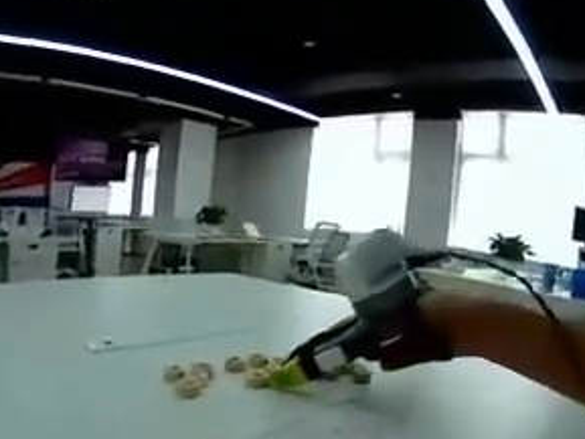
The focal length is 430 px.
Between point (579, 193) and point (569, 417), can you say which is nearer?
point (569, 417)

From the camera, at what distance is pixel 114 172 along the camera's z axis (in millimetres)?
3182

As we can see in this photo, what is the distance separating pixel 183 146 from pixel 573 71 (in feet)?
17.742

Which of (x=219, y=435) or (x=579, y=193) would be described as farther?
(x=579, y=193)

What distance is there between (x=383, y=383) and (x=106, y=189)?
3.194m

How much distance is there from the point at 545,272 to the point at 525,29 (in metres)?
1.953

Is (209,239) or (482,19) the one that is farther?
(209,239)

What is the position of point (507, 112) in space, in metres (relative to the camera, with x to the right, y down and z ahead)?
(2.506, -1.361, 4.521)

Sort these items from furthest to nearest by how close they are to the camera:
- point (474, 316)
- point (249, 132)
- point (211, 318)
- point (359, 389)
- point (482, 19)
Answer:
point (249, 132) > point (482, 19) > point (211, 318) > point (359, 389) > point (474, 316)

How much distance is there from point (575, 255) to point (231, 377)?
4512 mm

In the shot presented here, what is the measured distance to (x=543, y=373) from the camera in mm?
328

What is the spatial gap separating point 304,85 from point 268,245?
6.759 feet

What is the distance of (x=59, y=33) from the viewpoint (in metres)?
3.427

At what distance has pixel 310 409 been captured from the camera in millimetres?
391

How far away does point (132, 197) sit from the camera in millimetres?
6583

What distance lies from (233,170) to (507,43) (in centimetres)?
488.4

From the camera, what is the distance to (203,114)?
650.4cm

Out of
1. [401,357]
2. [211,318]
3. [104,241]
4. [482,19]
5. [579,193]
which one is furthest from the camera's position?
[104,241]

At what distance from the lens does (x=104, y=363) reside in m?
0.454

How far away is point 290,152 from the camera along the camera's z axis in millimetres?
6473

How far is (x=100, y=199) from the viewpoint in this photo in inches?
126.18

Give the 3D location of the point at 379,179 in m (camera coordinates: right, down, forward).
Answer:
(1.126, -0.544, 5.495)

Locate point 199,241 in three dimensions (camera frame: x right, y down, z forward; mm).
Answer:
(-935, 213, 4240)
